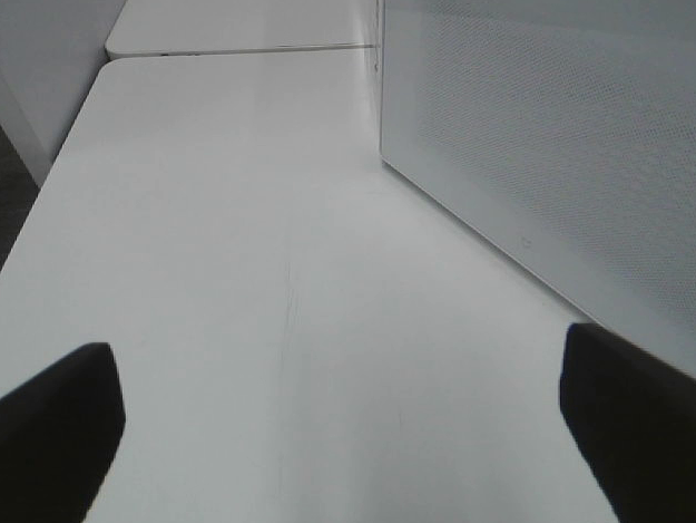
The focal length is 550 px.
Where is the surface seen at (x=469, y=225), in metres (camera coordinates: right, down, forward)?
(0.108, -0.032, 0.487)

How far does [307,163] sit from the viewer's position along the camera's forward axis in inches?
21.70

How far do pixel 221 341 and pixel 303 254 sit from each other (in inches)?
4.05

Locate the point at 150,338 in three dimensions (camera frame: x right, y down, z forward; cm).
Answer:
(-15.2, 5.9, 42.7)

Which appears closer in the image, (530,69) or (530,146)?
(530,69)

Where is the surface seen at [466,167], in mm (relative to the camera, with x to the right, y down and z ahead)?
(94, -75, 437)

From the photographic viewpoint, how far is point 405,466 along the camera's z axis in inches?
14.13

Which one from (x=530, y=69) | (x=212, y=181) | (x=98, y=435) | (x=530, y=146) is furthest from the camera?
(x=212, y=181)

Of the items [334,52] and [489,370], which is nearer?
[489,370]

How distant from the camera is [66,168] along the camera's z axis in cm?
56.2

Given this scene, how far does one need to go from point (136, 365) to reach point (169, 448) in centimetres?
7.4

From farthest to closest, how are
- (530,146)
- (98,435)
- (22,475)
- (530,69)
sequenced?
(530,146)
(530,69)
(98,435)
(22,475)

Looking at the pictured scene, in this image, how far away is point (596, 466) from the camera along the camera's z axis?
112 millimetres

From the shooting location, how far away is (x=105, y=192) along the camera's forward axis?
21.13 inches

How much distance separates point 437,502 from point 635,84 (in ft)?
0.865

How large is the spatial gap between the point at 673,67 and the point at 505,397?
0.747ft

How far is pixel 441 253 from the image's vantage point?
1.541 feet

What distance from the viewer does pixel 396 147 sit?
19.89 inches

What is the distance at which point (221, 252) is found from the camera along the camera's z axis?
18.92 inches

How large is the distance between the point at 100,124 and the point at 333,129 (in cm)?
26.0

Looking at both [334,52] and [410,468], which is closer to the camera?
[410,468]

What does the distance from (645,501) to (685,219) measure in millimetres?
256

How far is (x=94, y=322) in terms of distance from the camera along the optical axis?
43.9cm
